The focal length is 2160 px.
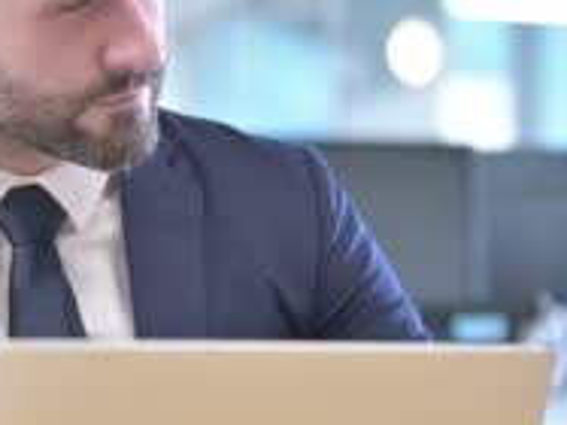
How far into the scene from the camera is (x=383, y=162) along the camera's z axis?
12.4ft

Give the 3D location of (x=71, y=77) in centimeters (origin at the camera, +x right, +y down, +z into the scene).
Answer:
(-15, -10, 154)

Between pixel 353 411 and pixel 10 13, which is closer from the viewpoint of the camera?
pixel 353 411

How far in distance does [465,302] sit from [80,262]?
2.18 metres

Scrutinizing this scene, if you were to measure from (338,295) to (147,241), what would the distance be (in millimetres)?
178

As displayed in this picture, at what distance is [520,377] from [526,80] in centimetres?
679

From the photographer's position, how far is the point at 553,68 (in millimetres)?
7738

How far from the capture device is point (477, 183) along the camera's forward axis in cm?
411

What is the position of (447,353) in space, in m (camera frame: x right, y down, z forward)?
(0.09, 0.08, 1.16)

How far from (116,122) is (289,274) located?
261 mm

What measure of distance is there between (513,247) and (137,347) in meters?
3.24

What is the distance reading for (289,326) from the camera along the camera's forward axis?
5.75ft

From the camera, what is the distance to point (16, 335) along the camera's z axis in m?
1.64

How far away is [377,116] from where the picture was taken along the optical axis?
8846 millimetres

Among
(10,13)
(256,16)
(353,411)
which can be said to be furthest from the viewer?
(256,16)

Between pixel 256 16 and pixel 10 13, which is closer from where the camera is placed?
pixel 10 13

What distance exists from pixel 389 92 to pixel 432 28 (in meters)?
0.42

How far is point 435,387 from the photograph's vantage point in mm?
1155

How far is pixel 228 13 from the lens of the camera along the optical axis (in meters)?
10.5

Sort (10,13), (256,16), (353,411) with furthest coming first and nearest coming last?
(256,16) > (10,13) > (353,411)

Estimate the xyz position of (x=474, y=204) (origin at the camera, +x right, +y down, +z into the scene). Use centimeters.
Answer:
(34, -1, 390)

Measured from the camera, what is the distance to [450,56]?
27.3ft
